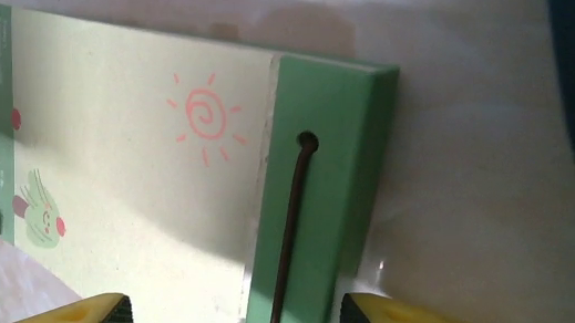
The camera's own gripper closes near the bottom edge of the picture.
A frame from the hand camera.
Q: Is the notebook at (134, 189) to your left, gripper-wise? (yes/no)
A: yes
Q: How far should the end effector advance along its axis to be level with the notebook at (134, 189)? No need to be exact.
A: 3 cm
